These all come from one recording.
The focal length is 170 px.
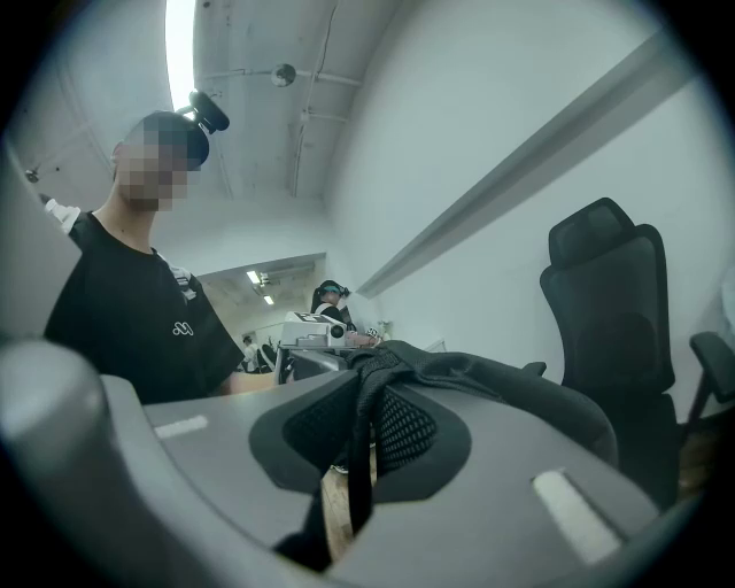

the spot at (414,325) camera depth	1.53 metres
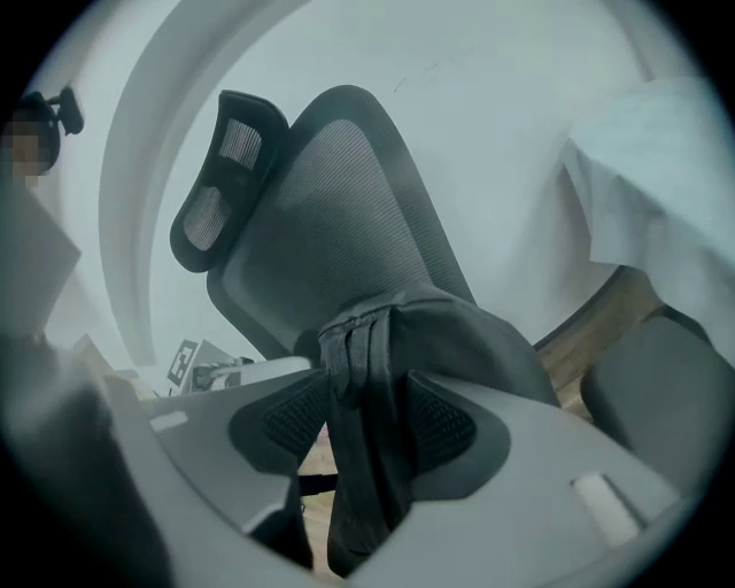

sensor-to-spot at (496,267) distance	0.26 metres
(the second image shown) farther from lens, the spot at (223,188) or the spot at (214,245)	the spot at (214,245)
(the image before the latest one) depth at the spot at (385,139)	1.05 metres
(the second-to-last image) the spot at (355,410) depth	0.09 metres
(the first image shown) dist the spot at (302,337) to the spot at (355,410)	0.14 metres
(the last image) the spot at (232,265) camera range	0.31 metres
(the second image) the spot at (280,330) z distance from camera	0.36 metres
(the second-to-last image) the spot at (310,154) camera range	1.69 metres
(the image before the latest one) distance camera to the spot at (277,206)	2.07 metres
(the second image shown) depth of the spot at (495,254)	0.25 metres
